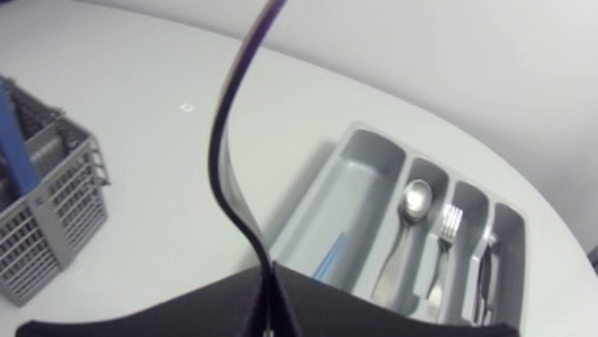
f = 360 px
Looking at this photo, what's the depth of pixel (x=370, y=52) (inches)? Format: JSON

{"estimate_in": 25.8}

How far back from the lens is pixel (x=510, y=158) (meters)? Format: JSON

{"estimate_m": 0.687}

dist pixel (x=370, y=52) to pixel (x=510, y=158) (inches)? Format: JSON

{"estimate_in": 15.0}

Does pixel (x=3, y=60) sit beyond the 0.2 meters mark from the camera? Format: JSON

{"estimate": true}

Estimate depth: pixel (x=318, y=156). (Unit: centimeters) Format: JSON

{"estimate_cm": 49.3}

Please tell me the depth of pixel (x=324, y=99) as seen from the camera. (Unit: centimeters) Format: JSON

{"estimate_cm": 60.1}

